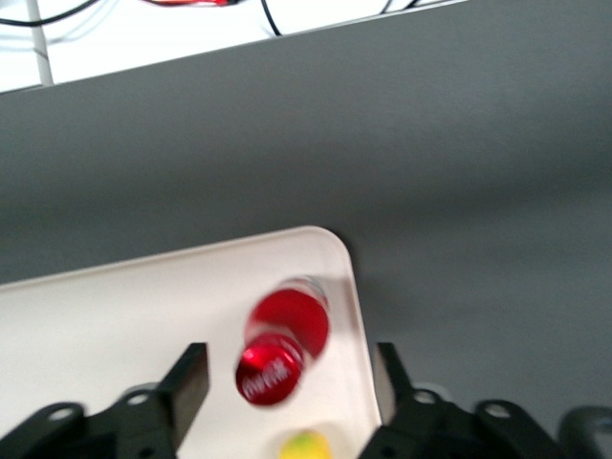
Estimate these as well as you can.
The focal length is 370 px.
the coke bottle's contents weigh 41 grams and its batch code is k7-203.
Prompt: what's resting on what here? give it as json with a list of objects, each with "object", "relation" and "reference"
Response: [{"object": "coke bottle", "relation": "on", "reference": "white tray"}, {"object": "white tray", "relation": "on", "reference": "grey surface"}]

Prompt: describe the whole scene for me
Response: a white tray with rounded corners sits on a plain grey surface, with a red-capped coke bottle on it and something yellow partly cut off at the bottom edge. black gripper jaws reach in from the bottom on both sides. at the top there's a bright white area with some black cables and a bit of something red.

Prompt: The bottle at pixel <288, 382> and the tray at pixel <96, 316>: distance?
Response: 22.6 centimetres.

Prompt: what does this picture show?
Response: a small coke bottle with a red cap stands on a white tray, seen between the black jaws of a gripper.

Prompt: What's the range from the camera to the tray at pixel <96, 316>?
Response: 32.2 centimetres.

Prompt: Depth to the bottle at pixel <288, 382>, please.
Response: 18.3 centimetres.

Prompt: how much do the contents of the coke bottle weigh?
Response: they weigh 41 grams.

